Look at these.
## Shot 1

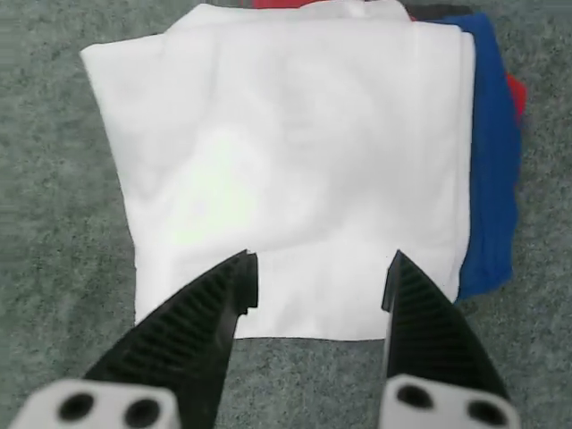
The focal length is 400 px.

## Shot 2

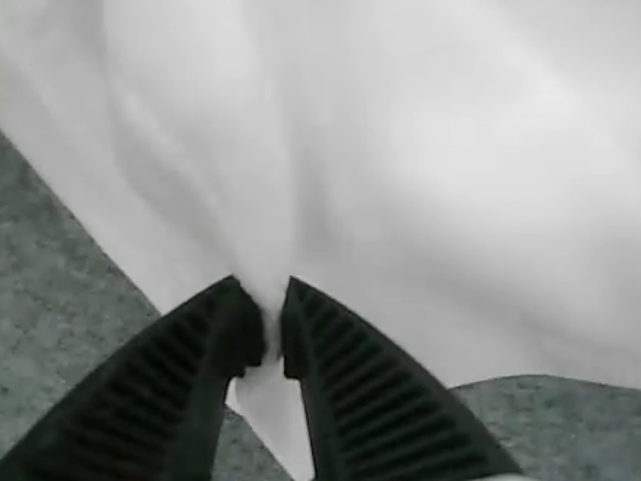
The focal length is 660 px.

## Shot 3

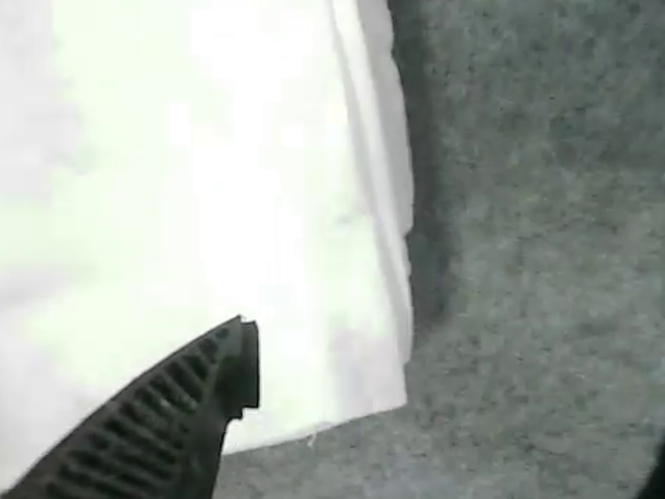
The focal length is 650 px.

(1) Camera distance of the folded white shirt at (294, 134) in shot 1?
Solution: Roughly 0.187 metres.
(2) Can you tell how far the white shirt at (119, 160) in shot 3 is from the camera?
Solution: Depth: 0.162 metres.
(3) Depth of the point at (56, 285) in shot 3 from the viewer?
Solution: 0.173 metres.
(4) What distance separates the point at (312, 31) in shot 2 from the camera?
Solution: 0.112 metres or so.
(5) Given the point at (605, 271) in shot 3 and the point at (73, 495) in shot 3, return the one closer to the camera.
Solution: The point at (73, 495) in shot 3 sits closer.
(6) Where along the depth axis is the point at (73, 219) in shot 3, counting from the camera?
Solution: About 0.167 metres.
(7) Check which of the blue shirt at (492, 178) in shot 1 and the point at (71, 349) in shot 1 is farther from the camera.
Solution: The point at (71, 349) in shot 1 is the farther one.
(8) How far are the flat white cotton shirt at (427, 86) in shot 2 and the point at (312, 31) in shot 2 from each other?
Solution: About 0.022 metres apart.
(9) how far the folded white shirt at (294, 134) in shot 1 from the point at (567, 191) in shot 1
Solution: Straight line: 0.194 metres.
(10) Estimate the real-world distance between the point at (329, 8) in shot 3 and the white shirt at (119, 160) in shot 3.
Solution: About 0.064 metres.
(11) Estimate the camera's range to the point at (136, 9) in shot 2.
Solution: The depth is 0.110 metres.
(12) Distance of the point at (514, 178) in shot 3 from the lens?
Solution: Around 0.150 metres.
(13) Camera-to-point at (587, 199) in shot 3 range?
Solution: It's 0.150 metres away.
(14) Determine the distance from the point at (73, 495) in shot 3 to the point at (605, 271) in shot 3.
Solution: That's roughly 0.123 metres.
